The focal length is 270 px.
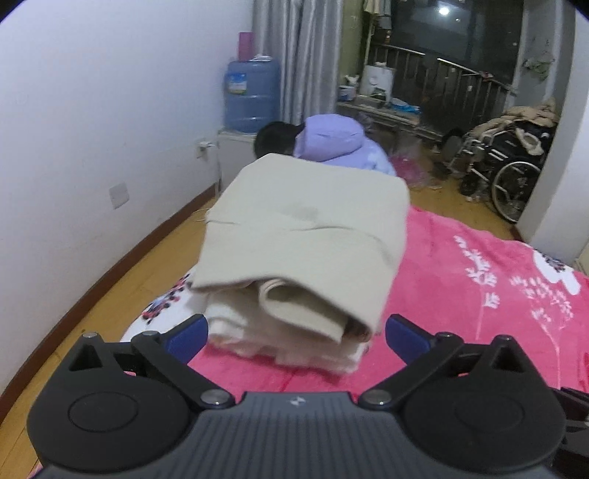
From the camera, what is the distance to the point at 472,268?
428 mm

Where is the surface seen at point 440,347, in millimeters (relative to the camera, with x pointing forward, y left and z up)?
(82, -49, -32)

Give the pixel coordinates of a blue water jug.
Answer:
[252,96]

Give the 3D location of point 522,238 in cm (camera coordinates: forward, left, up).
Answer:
(132.9, -144.5, 10.2)

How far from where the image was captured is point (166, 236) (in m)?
1.196

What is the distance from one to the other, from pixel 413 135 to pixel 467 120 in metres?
1.193

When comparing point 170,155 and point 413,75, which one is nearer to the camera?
point 170,155

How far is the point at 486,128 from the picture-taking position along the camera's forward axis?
1481 millimetres

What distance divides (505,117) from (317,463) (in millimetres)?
2148

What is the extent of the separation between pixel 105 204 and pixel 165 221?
37.0cm

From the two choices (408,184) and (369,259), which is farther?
(408,184)

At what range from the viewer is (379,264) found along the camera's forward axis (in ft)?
0.785

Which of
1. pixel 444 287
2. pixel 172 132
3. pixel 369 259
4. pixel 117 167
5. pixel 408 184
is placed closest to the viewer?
pixel 369 259

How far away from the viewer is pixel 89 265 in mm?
804

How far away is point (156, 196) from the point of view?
1.051m

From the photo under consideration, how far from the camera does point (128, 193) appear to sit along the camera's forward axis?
0.894 meters

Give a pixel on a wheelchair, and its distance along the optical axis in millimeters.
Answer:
(508, 173), 1446 millimeters

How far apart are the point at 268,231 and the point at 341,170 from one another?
0.543ft

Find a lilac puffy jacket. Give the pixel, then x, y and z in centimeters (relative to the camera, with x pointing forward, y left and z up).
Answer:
(339, 144), at (78.8, -12.5, 33.6)

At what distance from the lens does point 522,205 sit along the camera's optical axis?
1.464m

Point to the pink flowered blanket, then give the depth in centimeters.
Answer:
[460,280], 40.4 centimeters
